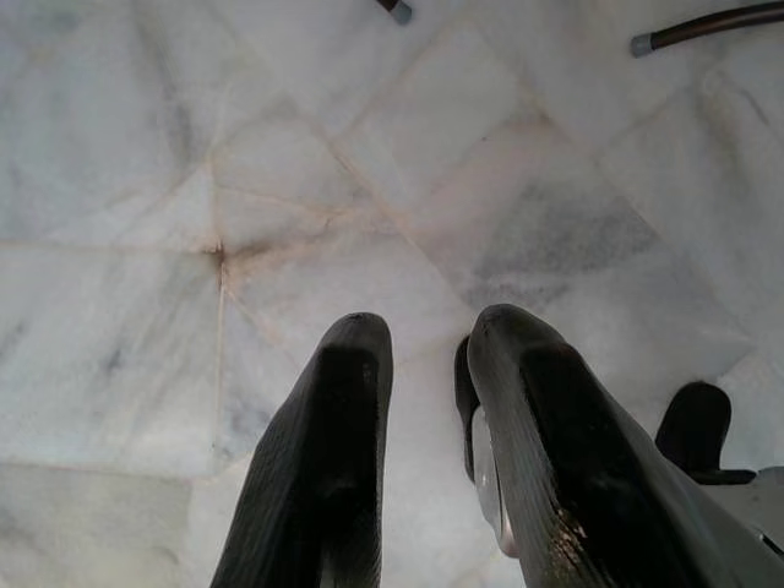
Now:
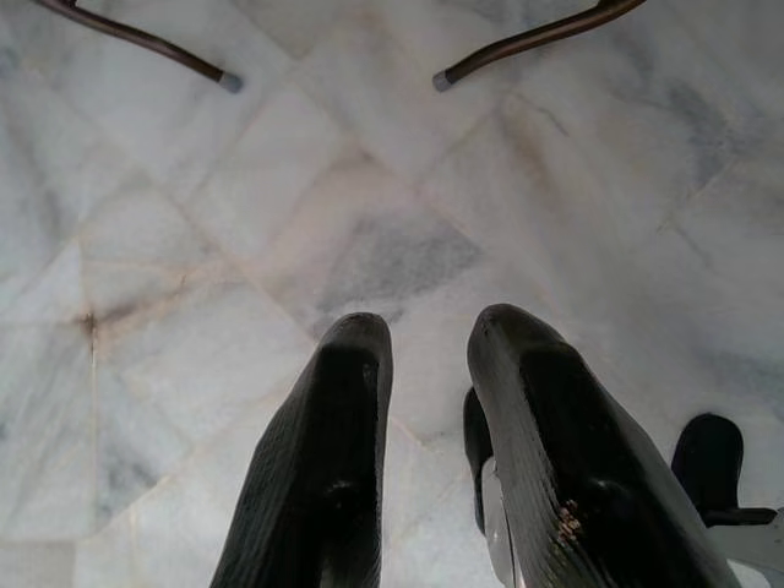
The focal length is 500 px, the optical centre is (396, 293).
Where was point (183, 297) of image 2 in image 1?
[326, 241]
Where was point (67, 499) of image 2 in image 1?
[185, 436]
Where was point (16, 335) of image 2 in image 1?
[136, 258]
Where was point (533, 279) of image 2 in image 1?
[710, 273]
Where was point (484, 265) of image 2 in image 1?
[660, 251]
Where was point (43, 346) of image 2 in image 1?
[166, 274]
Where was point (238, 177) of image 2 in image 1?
[397, 120]
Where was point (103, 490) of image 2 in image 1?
[225, 432]
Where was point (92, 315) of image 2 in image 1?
[222, 248]
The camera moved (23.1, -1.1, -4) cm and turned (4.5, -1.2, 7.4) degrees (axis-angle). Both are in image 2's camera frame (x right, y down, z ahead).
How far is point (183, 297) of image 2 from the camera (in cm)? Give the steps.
Same point in image 1: (326, 241)
Lens distortion: small
Without the rotation = (326, 241) rotated by (-4.5, 1.2, -7.4) degrees = (333, 289)
Disparity in x = 333 - 183 = 150 px
Pixels from centre = 333 - 396 = -63 px
Depth = (focal length · move right - pixels from centre · move ahead) / disparity = (500 · 23.1 - (-63) · (-4)) / 150 = (11550 - 252) / 150 = 11298 / 150 = 75.3 cm
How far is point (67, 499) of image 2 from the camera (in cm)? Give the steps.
Same point in image 1: (185, 436)
Lens distortion: small
Without the rotation = (185, 436) rotated by (-4.5, 1.2, -7.4) degrees = (215, 504)
Disparity in x = 215 - 67 = 148 px
Pixels from centre = 215 - 396 = -181 px
Depth = (focal length · move right - pixels from centre · move ahead) / disparity = (500 · 23.1 - (-181) · (-4)) / 148 = (11550 - 724) / 148 = 10826 / 148 = 73.1 cm
